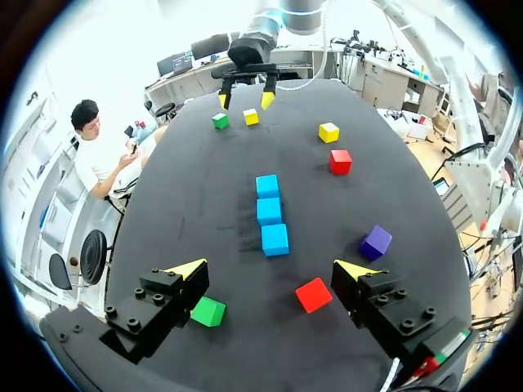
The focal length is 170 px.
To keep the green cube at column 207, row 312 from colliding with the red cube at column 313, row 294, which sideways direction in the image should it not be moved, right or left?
Right
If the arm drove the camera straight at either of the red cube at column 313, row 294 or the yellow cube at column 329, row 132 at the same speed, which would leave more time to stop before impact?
The yellow cube
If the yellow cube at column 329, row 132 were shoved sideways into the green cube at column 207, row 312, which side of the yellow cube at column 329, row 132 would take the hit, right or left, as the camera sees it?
Left
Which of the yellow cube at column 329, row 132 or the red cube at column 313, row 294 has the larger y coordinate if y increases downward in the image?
The red cube
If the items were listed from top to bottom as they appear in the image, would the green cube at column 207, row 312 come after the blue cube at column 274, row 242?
Yes
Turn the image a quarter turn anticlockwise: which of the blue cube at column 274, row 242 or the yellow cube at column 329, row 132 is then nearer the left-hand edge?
The yellow cube
